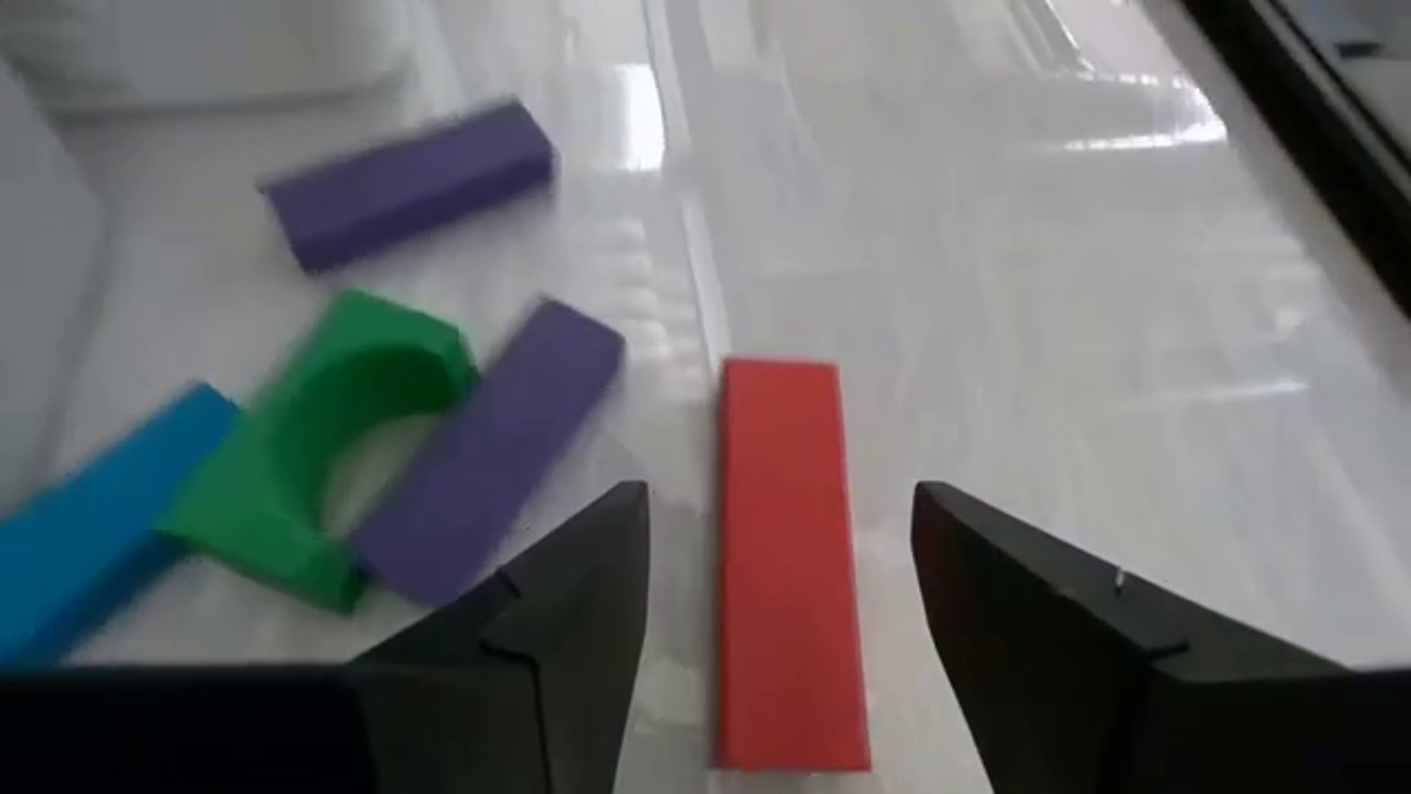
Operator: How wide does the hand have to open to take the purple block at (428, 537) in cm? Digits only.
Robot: 2.6
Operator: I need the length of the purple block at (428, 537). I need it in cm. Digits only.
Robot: 7.7
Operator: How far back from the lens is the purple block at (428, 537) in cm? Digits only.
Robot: 15.2
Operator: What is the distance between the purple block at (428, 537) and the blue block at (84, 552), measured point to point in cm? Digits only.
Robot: 6.6
